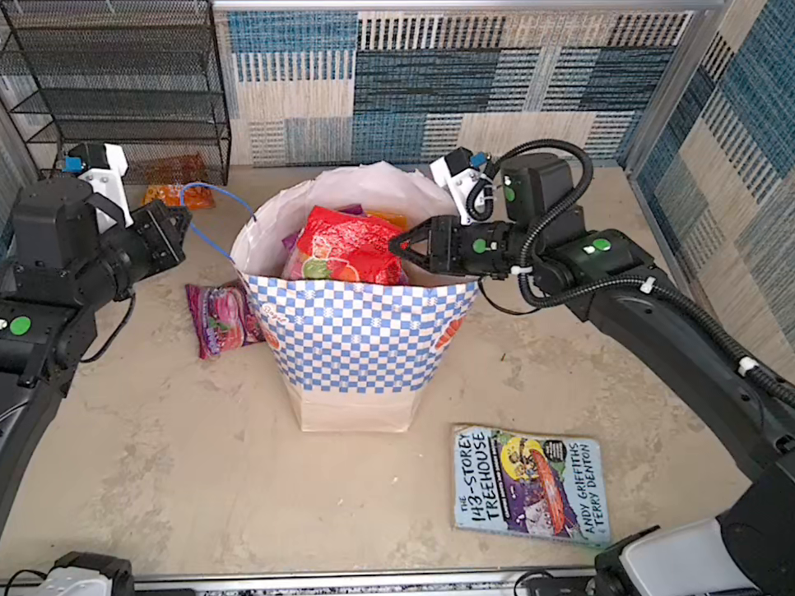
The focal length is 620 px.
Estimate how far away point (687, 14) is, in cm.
104.6
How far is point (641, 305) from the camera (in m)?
0.53
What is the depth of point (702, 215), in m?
1.08
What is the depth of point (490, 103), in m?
1.18
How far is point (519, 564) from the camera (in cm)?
79.4
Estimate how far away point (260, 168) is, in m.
1.27
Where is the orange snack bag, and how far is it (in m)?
(192, 196), 1.170 m
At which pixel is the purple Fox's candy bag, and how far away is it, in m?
(225, 321), 0.982 m
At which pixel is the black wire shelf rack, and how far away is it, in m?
(143, 78), 1.117 m
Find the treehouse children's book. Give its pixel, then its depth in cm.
(507, 480), 83.1 cm
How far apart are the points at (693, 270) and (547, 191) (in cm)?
67.4
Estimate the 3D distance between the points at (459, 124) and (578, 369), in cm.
50.9
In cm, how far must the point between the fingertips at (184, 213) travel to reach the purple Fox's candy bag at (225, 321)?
31.6
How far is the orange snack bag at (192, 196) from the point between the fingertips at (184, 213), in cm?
46.8
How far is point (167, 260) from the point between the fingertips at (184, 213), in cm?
11.0
